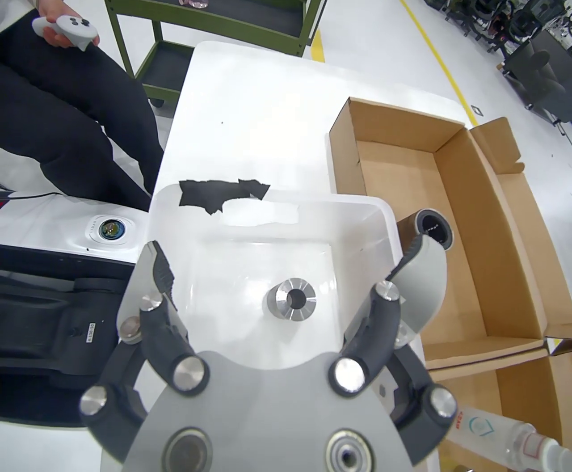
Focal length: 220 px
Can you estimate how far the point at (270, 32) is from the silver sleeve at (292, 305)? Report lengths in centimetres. 85.6 centimetres.
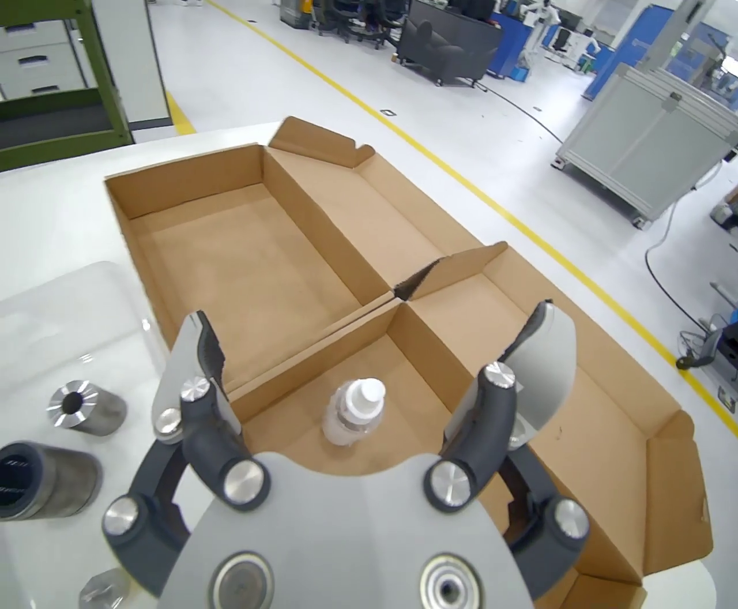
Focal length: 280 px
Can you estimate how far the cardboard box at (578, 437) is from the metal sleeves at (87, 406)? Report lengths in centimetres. 44.5 centimetres.
